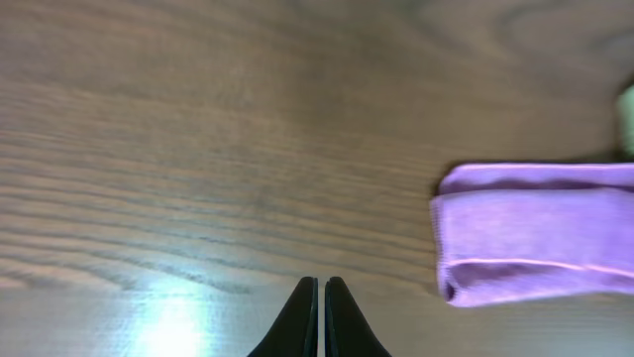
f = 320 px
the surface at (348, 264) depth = 10.6 inches
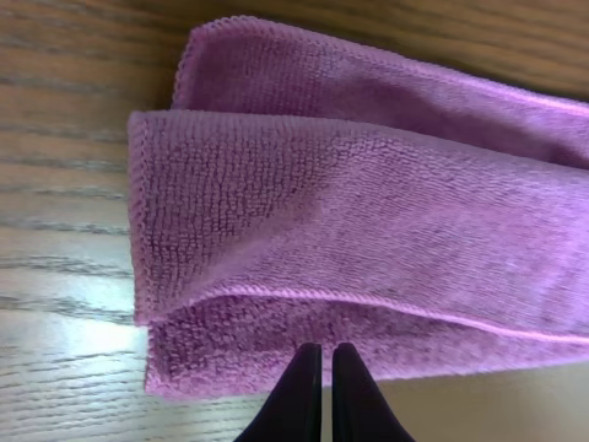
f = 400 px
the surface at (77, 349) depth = 5.5 inches
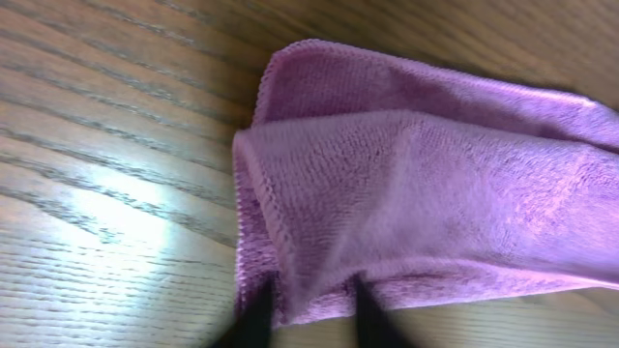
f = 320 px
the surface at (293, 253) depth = 4.0 inches
